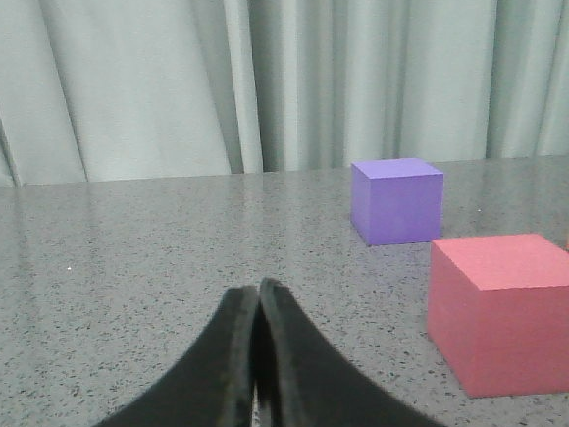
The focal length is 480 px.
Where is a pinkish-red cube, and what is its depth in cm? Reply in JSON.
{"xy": [497, 306], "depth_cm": 21.7}
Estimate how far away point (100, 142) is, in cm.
64.8
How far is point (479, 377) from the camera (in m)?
0.23
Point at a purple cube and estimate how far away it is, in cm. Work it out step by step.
Position in the image: (395, 193)
Edges: (351, 201), (441, 201)
Apparent size = 441 - 351 = 90 px
Real size ≈ 7.9 cm
Distance from the camera = focal length · real size / apparent size = 480 · 7.9 / 90 = 42.1 cm
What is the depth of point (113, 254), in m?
0.42
